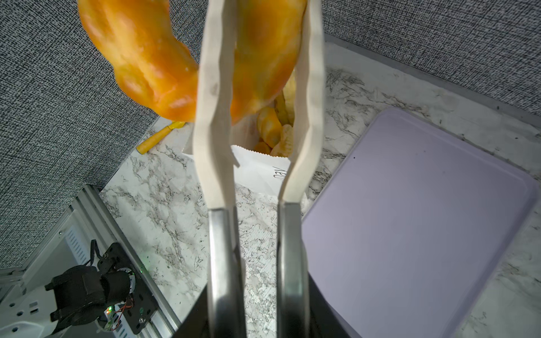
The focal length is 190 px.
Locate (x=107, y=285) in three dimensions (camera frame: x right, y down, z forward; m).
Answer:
(-0.324, 0.241, 0.395)

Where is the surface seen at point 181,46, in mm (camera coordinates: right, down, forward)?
(-43, -59, 102)

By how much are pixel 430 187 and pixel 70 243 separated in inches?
34.98

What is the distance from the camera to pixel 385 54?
459 mm

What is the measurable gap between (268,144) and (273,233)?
191 millimetres

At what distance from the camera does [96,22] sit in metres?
0.09

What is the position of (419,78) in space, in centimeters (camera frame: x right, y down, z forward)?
(34.2, -17.2, 41.1)

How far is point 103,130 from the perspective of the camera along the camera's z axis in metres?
0.54

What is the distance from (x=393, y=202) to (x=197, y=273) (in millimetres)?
427

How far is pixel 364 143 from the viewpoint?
0.40 meters

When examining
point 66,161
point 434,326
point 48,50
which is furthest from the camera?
point 66,161

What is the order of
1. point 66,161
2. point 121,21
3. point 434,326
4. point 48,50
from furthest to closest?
point 66,161 → point 48,50 → point 434,326 → point 121,21

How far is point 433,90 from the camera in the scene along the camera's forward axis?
394 mm

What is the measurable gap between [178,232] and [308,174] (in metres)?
0.47

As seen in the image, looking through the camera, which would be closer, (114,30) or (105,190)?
(114,30)

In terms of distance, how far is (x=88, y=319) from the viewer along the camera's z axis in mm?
354

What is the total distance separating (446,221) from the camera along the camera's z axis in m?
0.33

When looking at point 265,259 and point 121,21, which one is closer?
point 121,21

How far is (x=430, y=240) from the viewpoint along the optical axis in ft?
1.07

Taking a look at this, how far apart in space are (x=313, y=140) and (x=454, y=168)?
43.4 cm

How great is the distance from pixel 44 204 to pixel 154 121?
359mm

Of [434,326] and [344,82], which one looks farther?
[344,82]

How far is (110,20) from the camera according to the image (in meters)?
0.09
